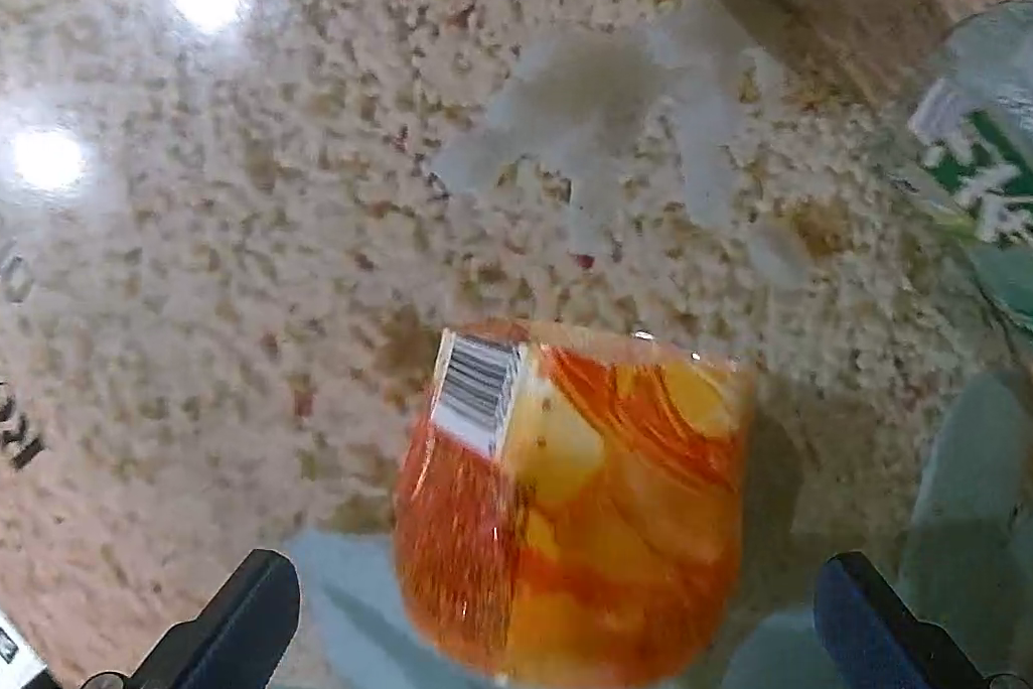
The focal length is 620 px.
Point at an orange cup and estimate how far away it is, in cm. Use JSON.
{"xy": [575, 508], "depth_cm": 8.8}
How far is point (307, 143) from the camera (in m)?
0.135
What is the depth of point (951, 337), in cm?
15.5
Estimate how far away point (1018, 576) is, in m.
0.171
